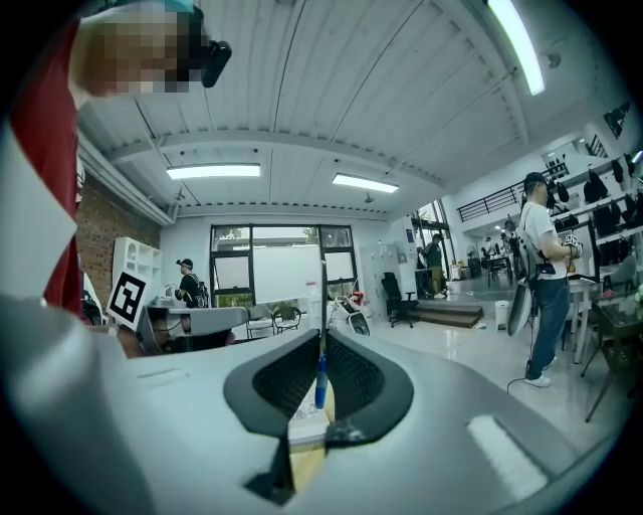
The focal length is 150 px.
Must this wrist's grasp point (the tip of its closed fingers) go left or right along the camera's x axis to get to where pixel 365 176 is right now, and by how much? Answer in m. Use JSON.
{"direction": "right", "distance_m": 0.741}

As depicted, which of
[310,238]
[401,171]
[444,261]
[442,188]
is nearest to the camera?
[401,171]

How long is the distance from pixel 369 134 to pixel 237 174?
5.558 feet

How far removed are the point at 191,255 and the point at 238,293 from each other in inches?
51.38

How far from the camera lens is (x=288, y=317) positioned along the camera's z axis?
2711 millimetres

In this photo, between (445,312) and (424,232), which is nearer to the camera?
(445,312)

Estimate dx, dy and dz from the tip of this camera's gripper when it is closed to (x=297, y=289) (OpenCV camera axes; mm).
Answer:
(-586, 744, 3296)

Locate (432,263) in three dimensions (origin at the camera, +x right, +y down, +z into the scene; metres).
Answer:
(2.614, 0.204, 3.179)

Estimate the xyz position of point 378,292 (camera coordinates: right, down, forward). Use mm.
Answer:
(1204, 830, 3179)

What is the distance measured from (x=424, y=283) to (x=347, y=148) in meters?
4.172

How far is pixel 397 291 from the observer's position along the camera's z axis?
3.014 meters

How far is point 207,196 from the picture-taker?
2.362 m

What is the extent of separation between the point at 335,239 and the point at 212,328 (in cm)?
381.4

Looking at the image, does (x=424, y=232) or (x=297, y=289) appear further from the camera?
(x=424, y=232)

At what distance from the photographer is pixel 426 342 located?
5.956ft

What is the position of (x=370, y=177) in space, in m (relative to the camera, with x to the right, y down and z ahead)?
(0.840, -1.391, 2.498)

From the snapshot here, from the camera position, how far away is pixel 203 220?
9.136ft

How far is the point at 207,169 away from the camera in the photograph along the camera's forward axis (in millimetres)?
1345

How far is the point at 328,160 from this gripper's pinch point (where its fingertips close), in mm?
2382

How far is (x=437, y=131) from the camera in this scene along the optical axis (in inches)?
51.50

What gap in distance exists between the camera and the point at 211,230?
290.3 centimetres

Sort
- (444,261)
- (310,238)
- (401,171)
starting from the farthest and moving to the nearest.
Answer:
(444,261) > (310,238) > (401,171)

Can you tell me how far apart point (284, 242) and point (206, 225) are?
1.825 metres

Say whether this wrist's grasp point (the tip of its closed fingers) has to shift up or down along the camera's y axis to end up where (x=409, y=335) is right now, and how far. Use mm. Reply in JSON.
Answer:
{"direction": "down", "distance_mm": 1306}

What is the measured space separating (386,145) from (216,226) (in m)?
3.661

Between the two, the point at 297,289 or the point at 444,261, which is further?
the point at 444,261

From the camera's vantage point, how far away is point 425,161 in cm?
200.7
